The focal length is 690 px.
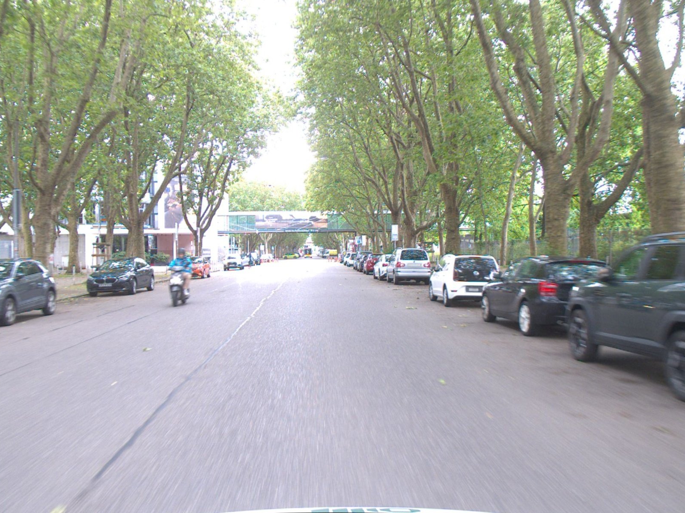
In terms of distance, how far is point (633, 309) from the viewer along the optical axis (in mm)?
8270

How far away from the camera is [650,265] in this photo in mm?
8310

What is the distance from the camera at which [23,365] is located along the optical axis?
9.83 m

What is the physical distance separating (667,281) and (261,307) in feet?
40.3

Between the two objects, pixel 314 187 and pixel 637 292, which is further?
pixel 314 187

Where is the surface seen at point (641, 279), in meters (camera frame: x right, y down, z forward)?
(3.53, 0.26, 8.24)

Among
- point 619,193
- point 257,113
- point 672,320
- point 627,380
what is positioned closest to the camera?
point 672,320

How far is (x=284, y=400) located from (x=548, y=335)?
703 centimetres

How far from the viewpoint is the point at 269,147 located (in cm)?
6413

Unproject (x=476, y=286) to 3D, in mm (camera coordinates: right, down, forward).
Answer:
(3749, 801, 19461)

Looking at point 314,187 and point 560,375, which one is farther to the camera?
point 314,187

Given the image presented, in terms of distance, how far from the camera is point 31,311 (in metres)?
17.7

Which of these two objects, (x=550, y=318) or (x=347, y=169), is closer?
(x=550, y=318)

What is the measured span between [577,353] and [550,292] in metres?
2.53

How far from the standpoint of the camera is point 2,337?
13849mm

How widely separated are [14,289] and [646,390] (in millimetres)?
14195

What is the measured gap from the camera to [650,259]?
8.24 meters

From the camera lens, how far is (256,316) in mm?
15861

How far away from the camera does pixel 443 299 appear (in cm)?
2264

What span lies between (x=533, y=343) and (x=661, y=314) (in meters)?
3.89

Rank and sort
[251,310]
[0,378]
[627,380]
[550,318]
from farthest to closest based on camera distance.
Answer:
1. [251,310]
2. [550,318]
3. [0,378]
4. [627,380]

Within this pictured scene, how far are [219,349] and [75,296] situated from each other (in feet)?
58.3

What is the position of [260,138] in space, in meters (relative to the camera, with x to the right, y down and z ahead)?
(-8.32, -11.44, 70.17)
